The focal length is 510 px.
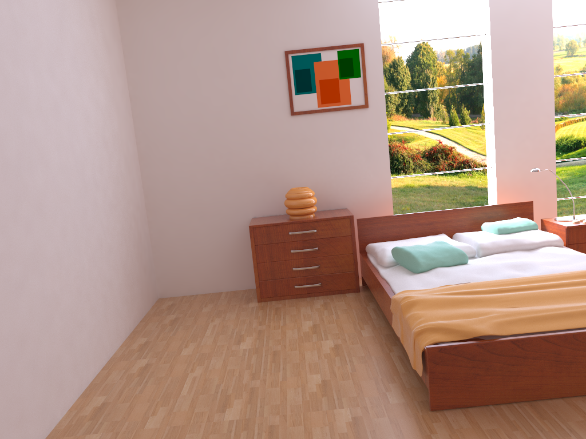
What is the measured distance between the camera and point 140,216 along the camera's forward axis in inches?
162

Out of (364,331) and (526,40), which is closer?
(364,331)

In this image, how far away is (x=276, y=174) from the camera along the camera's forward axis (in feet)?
14.0

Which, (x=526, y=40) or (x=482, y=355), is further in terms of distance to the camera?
(x=526, y=40)

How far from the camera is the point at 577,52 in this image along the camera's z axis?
5.88m

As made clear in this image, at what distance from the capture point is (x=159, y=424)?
2342 mm

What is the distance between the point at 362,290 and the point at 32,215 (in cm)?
250

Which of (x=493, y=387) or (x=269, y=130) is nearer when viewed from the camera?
(x=493, y=387)

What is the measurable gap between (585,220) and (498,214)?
0.62m

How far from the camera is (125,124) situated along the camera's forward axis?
3.96m

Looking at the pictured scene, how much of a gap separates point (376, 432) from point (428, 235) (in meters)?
2.27

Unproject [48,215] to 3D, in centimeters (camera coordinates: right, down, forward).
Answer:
(-124, -2, 257)

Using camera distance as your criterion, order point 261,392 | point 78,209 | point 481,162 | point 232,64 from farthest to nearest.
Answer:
point 481,162, point 232,64, point 78,209, point 261,392

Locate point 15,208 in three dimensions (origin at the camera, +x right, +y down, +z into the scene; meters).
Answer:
(-1.24, -0.05, 2.26)

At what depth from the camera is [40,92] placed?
8.58ft

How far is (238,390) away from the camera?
8.52 feet

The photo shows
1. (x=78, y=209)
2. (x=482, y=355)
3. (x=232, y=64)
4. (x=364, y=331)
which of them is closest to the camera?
(x=482, y=355)

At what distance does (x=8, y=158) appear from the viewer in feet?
7.39

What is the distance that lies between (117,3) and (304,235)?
238 cm

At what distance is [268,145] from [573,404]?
2869 mm

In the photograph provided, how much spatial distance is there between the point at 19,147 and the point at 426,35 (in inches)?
201

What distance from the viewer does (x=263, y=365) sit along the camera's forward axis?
9.37 feet

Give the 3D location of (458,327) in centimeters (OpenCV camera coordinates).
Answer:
(74, 48, 227)
